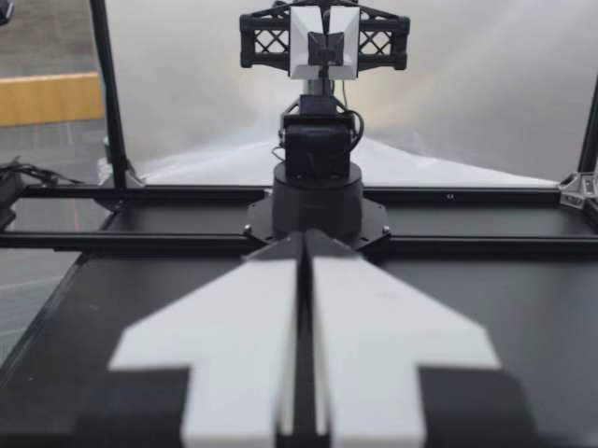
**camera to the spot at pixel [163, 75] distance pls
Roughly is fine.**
Roughly 36 inches.

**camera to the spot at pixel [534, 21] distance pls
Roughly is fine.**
Roughly 32 inches.

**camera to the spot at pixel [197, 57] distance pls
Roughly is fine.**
Roughly 35 inches.

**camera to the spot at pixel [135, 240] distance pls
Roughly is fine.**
Roughly 28 inches.

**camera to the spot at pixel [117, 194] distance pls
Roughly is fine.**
Roughly 33 inches.

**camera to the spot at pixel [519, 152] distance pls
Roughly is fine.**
Roughly 36 inches.

